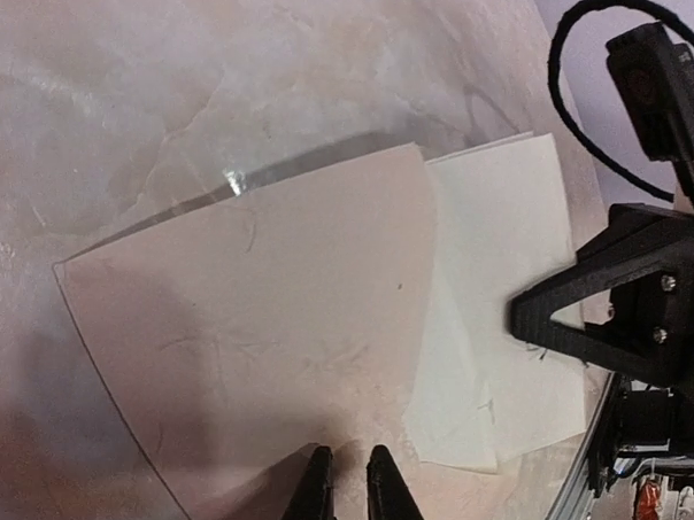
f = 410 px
Point to a tan envelope, then give the depth in mm.
(x=254, y=295), 102 mm
Tell me the distance from the viewpoint to the white folded letter at (x=500, y=317). Answer in a sentence.
The scene depth at the white folded letter at (x=500, y=317) is 141 mm.
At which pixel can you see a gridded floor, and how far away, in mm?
I don't see a gridded floor.
